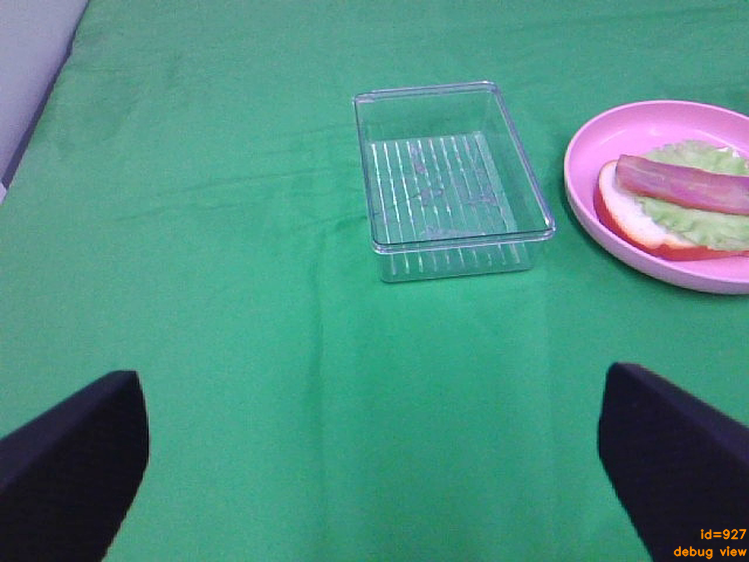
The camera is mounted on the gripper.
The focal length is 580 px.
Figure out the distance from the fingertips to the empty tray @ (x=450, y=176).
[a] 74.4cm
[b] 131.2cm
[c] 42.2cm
c
